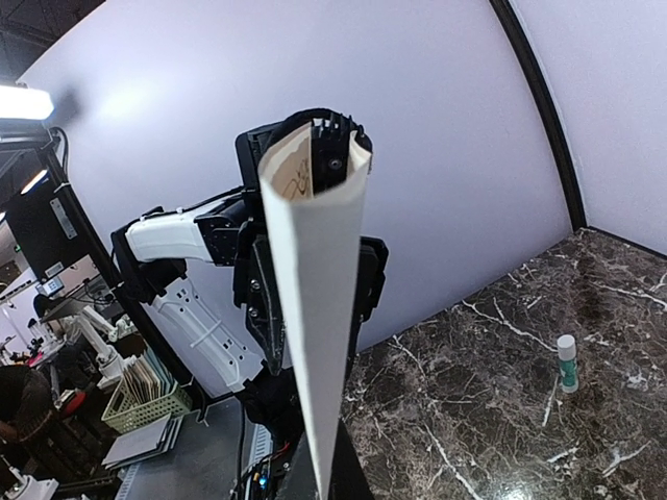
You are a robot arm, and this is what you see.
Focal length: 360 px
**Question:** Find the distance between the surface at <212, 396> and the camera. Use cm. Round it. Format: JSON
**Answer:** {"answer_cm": 80}

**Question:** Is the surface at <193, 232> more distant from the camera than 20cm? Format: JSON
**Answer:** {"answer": true}

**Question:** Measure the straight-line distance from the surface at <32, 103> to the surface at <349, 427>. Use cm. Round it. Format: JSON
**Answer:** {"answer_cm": 81}

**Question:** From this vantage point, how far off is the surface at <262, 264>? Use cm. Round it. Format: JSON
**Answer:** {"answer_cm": 21}

